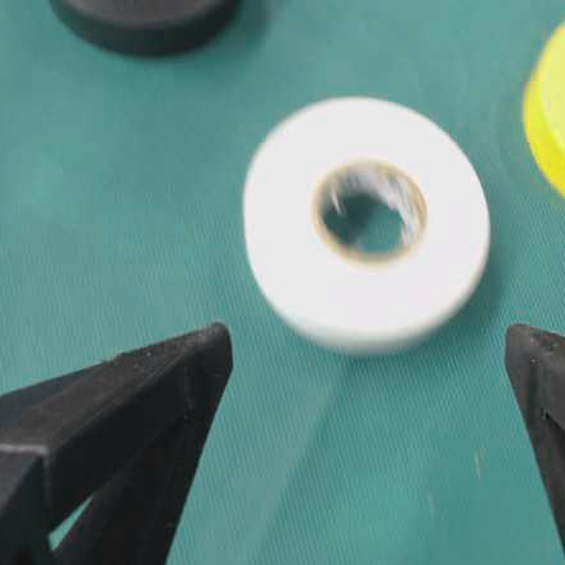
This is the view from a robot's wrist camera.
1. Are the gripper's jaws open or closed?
The gripper's jaws are open.
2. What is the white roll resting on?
A green surface
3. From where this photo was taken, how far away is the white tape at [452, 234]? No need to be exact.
26 centimetres
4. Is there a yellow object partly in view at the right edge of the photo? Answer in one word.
Yes
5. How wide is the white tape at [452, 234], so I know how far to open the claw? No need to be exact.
8 centimetres
